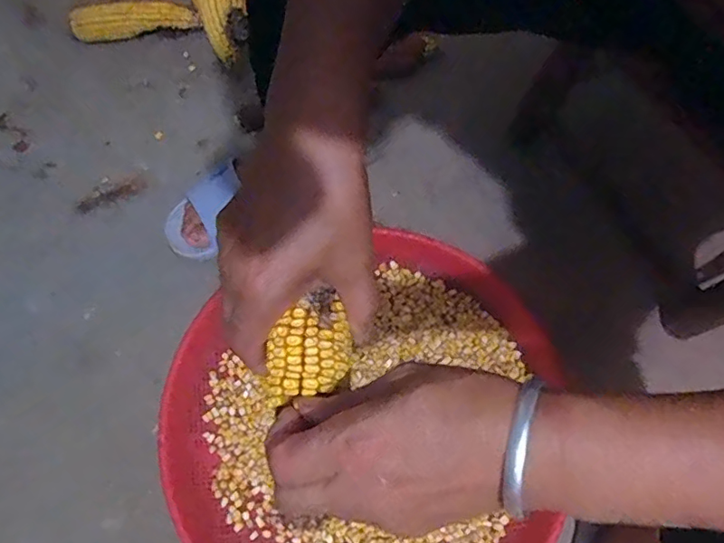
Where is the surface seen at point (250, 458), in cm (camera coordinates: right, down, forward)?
(-13.6, 22.5, 64.2)

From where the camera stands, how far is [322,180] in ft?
0.857

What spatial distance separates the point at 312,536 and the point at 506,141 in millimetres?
580

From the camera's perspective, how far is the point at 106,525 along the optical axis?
61.8 cm

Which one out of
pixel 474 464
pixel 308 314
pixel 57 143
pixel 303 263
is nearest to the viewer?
pixel 474 464

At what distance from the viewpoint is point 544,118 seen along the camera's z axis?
2.540 feet

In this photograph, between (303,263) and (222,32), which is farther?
(222,32)

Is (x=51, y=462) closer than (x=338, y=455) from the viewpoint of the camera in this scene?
No

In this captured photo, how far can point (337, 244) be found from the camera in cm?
27.5

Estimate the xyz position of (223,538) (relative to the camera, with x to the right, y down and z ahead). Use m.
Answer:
(-0.159, 0.307, 0.609)

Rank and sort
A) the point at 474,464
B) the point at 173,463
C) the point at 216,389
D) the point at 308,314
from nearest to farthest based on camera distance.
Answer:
the point at 474,464 → the point at 308,314 → the point at 173,463 → the point at 216,389

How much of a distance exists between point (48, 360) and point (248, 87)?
48.5 centimetres

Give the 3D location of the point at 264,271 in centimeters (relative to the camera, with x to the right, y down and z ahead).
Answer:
(-4.9, 0.0, 26.7)

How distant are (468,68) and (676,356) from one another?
477 millimetres

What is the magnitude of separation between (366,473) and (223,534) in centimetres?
46.0

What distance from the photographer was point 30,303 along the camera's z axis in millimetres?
698

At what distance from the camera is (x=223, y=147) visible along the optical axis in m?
0.811

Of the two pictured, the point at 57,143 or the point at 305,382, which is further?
the point at 57,143

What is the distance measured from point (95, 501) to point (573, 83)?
0.820 meters

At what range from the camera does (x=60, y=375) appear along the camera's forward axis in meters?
0.676

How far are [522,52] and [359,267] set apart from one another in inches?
22.73

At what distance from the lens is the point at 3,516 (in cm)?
61.6

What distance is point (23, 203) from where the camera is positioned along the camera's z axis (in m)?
0.741
